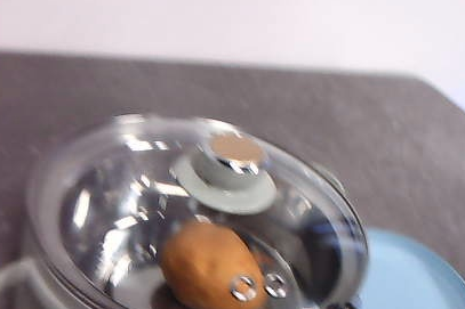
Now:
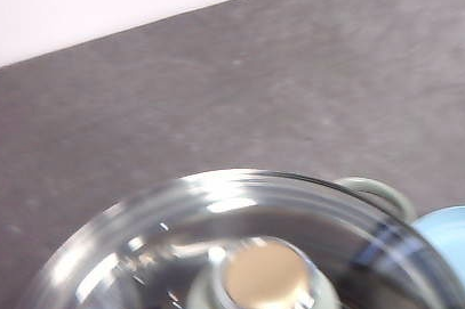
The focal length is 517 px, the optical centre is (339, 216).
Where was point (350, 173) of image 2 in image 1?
hidden
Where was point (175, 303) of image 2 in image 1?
[157, 194]
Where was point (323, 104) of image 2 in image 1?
[303, 147]
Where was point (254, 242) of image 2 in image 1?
[232, 134]
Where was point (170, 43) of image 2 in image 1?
[196, 76]
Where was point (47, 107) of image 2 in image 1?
[88, 86]
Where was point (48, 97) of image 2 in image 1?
[91, 80]
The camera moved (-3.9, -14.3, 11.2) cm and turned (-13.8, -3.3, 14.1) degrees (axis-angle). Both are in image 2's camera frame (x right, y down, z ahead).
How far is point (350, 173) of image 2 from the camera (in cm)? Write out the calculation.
Match in image 1: hidden, so can't triangulate
Estimated depth ≈ 56.4 cm
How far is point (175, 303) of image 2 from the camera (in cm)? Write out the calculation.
Match in image 1: (157, 194)
Lens distortion: small
With the camera's turn undone = (157, 194) rotated by (13.8, 3.3, -14.1) degrees = (170, 111)
Parallax in y = 111 - 303 = -192 px
Pixels from centre = 111 - 216 = -105 px
Depth = (focal length · move down - pixels from centre · move ahead) / parallax = (517 · (-14.3) - (-105) · 11.2) / (-192) = (-7393.1 - (-1176)) / (-192) = -6217.1 / (-192) = 32.4 cm
